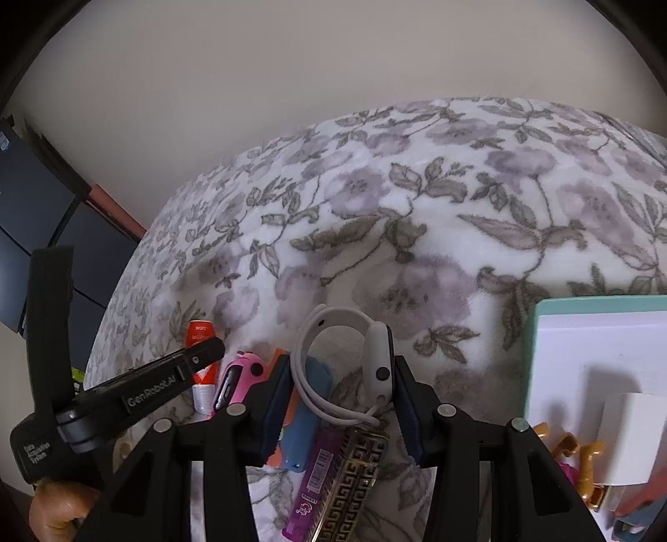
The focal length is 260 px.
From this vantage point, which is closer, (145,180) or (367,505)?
(367,505)

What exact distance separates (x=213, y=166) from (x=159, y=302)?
425 millimetres

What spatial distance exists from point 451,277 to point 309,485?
0.476 ft

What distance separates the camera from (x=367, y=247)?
0.594 ft

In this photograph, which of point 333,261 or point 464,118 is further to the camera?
point 464,118

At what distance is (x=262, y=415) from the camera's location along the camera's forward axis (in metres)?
0.075

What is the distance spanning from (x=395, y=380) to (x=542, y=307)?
7.3 centimetres

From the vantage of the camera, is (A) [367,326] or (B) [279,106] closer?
(A) [367,326]

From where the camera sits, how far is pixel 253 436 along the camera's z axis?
0.223 feet

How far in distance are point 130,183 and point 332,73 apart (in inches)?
41.24

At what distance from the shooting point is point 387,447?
0.108 meters

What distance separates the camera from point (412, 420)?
74 millimetres

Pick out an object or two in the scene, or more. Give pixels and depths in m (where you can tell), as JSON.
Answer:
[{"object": "pink gadget", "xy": [240, 382], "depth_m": 0.136}, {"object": "barcode", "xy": [311, 488], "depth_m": 0.110}, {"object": "blue case", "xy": [307, 417]}, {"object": "gold-patterned box", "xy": [354, 475], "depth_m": 0.100}, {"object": "grey smartwatch", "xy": [377, 363], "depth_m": 0.103}]

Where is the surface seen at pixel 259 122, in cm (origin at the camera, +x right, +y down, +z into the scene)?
(-15.3, -33.4, 40.3)

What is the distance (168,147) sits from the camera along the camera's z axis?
532mm

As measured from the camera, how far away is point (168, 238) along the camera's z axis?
434mm

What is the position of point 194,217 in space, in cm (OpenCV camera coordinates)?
(-26.4, -14.1, 40.5)

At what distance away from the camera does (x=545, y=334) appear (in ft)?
0.327
